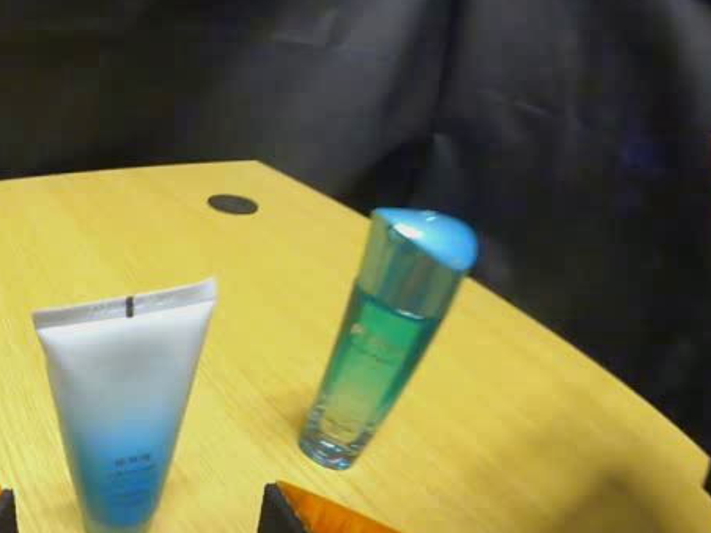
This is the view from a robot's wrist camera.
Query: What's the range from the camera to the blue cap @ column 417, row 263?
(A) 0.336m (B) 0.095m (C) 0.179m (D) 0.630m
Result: (C) 0.179m
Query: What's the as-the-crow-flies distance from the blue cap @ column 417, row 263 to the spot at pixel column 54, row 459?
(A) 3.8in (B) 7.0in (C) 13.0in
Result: (B) 7.0in
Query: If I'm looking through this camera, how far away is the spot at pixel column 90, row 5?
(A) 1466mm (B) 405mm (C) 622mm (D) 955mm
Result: (B) 405mm
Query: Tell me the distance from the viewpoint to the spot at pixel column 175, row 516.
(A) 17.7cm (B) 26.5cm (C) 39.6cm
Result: (A) 17.7cm
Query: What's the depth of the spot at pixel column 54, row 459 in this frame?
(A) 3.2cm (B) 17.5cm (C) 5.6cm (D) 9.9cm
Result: (B) 17.5cm
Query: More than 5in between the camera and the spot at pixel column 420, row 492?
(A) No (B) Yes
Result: (B) Yes
